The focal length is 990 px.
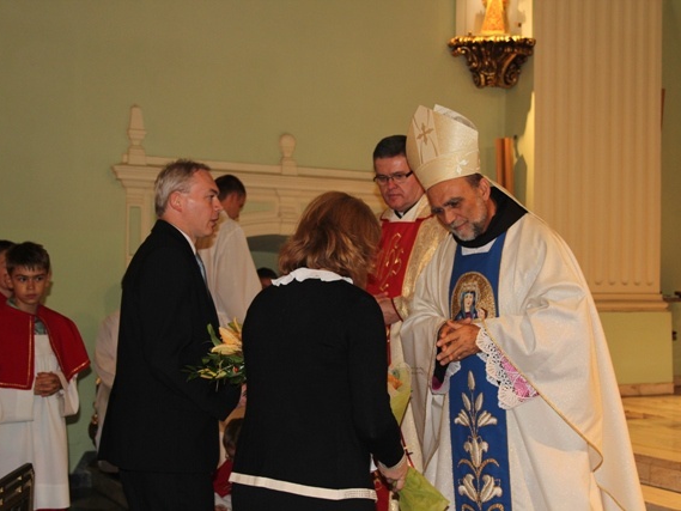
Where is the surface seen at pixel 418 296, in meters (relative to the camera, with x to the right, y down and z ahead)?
(0.30, 0.15, 3.76)

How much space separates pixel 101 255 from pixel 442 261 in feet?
13.4

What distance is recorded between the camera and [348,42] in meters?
8.17

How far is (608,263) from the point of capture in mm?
8541

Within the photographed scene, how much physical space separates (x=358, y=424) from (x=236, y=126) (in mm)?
5494

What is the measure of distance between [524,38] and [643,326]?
266cm

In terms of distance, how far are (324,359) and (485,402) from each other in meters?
1.08

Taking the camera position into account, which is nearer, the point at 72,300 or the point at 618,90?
the point at 72,300

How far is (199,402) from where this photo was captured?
9.89 feet

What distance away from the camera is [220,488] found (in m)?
5.24

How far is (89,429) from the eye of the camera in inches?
275

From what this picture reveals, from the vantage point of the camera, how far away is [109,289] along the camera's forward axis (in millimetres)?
7184

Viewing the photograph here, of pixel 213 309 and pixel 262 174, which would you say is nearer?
pixel 213 309

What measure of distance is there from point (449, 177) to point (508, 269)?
14.6 inches

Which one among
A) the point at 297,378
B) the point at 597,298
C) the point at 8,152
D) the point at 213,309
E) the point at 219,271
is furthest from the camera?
the point at 597,298

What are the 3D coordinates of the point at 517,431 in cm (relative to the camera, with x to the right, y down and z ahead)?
(59, 59, 331)

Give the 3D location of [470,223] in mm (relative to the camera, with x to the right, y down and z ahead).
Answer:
(445, -110, 3375)

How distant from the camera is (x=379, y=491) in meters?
3.62

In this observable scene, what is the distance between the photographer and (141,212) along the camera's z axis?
7.32 meters

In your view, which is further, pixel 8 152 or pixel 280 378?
pixel 8 152

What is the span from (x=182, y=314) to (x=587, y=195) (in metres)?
6.10

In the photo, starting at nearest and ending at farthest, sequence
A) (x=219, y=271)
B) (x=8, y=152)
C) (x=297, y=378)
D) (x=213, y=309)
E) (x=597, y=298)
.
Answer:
(x=297, y=378) → (x=213, y=309) → (x=219, y=271) → (x=8, y=152) → (x=597, y=298)

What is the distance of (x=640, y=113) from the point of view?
8.69 metres
